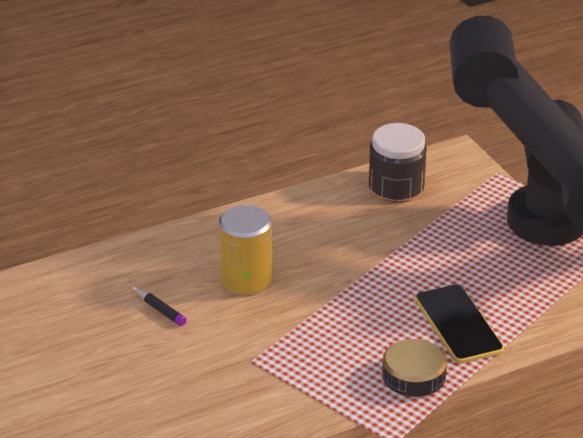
From where this photo was taken, how far away is the marker at (x=162, y=307), in m? 2.33
Give me the range from the camera to the jar at (x=397, y=162). (in m) 2.50
Camera-to-spot at pixel (x=286, y=289) range, in m? 2.38
distance camera the can at (x=414, y=368)
(in m) 2.19
What's the distance to the spot at pixel (x=371, y=147) from the camera position, in m? 2.53
